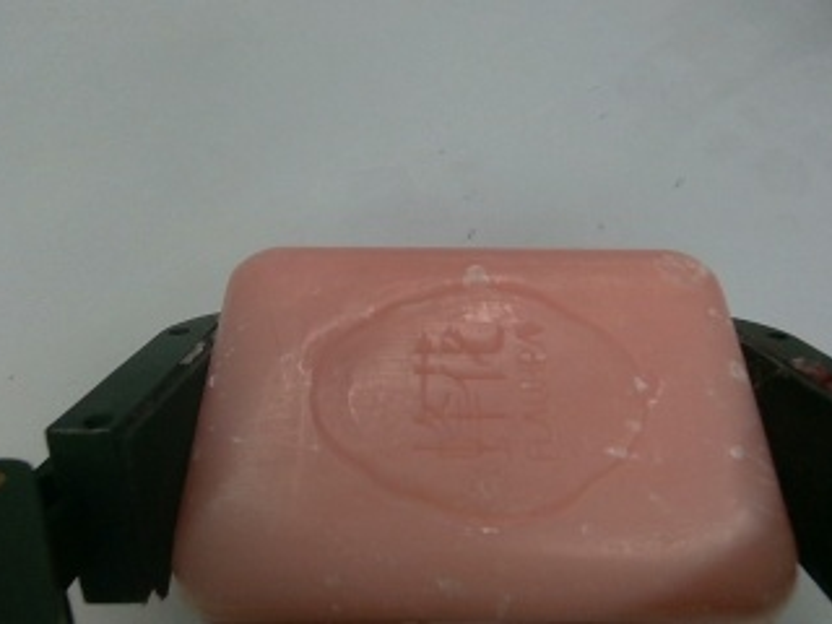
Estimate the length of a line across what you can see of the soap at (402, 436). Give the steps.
Real span ≈ 7.2 cm
Edges: (196, 436), (765, 436)
Apparent span = 765 - 196 = 569 px
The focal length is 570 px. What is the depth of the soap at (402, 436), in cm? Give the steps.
Distance = focal length · real span / apparent span = 570 · 7.2 / 569 = 7.2 cm
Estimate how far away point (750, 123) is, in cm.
14.5
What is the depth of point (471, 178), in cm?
13.5
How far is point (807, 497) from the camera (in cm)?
7.2
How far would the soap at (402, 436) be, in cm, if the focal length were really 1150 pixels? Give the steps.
Distance = focal length · real span / apparent span = 1150 · 7.2 / 569 = 14.6 cm
